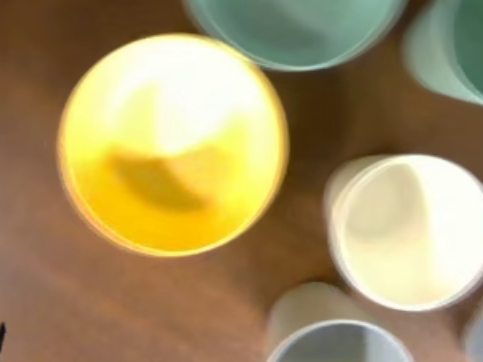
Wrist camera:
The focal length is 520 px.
The camera sees the yellow bowl at a depth of 32.9 cm.
From the image, the width of the yellow bowl is estimated at 12.2 cm.
